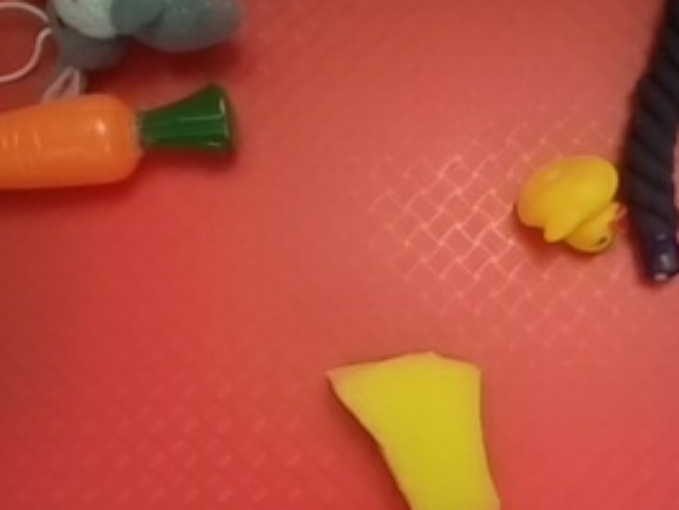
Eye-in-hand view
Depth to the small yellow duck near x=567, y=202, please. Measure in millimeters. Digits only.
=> 276
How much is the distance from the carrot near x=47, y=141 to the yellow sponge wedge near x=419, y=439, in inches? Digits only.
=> 6.2
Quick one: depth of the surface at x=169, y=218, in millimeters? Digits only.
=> 307
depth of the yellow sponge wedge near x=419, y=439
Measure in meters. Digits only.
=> 0.266
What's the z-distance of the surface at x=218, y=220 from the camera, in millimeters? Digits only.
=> 305
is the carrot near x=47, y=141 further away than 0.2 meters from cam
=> yes
